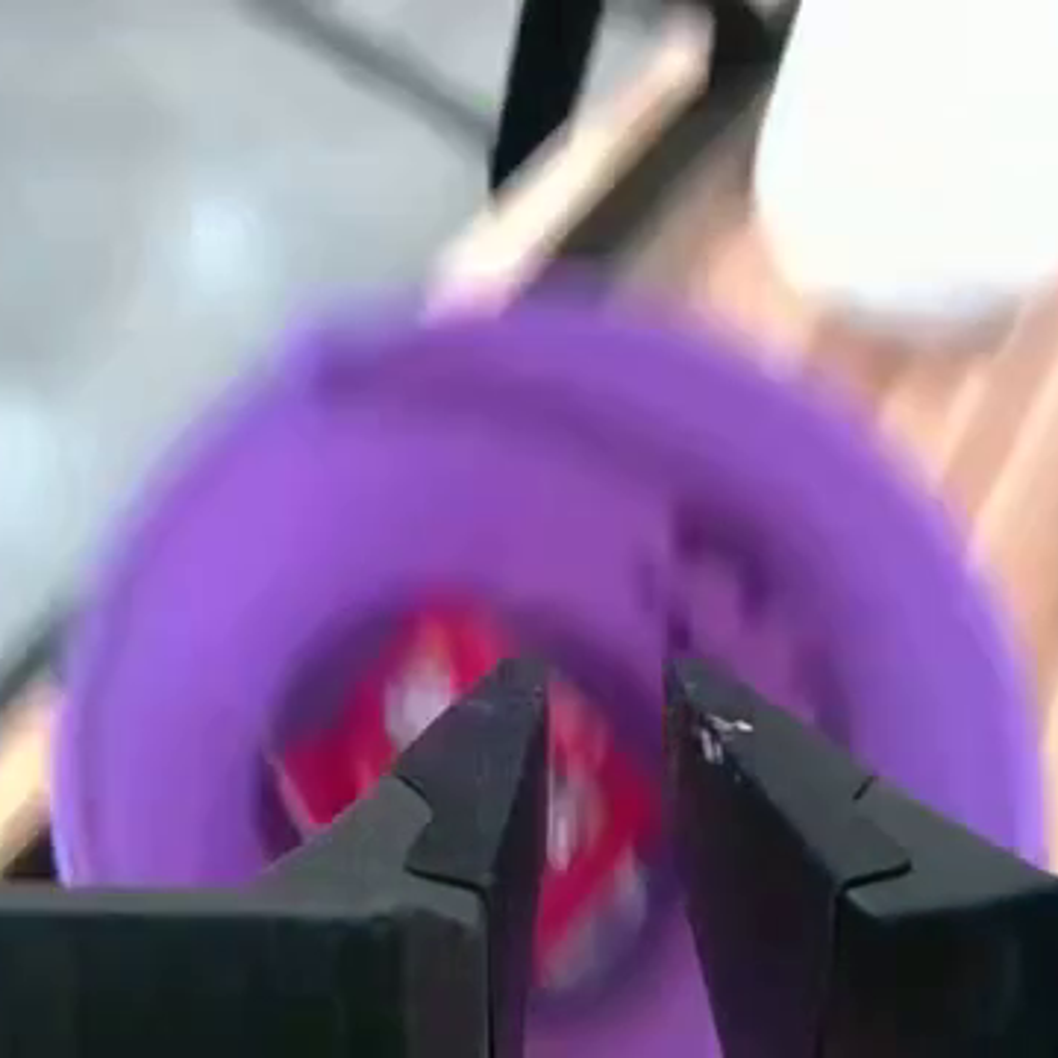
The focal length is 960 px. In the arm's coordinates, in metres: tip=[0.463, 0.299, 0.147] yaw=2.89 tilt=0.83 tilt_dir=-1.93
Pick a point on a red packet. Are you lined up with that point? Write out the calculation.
Red packet: at (601, 794)
Where the gripper would land if it went straight down: (501, 880)
Error right in the picture ≈ 0.023 m
Error up in the picture ≈ 0.018 m
Picture right, in the arm's axes = (cos(yaw), sin(yaw)) = (cos(2.89), sin(2.89)) = (-0.969, 0.249)
Picture up, in the arm's axes = (-sin(yaw), cos(yaw)) = (-0.249, -0.969)
Move = error right × picture right + error up × picture up = 0.023 × (-0.969, 0.249) + 0.018 × (-0.249, -0.969) = (-0.027, -0.012) m
New position = tip + move = (0.463, 0.299) + (-0.027, -0.012) = (0.436, 0.287) m
Length of the move = √((-0.027)² + (-0.012)²) = 0.030 m
Lined up (within 0.02 m)? 0.030 ≥ 0.02, so no
